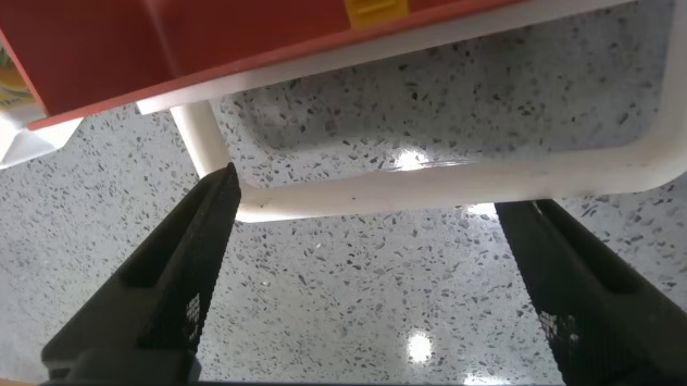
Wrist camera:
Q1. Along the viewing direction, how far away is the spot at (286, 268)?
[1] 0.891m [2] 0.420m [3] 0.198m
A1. 3

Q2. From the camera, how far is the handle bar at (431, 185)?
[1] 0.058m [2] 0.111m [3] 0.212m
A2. 2

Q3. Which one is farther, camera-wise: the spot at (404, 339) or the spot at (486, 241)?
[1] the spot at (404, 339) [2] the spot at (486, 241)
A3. 1

